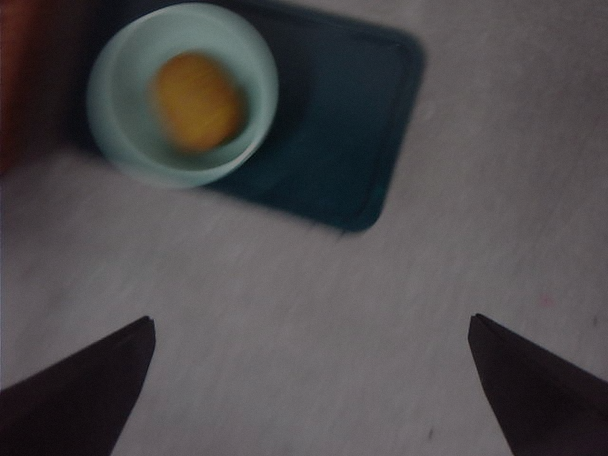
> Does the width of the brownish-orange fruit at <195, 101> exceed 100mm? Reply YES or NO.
NO
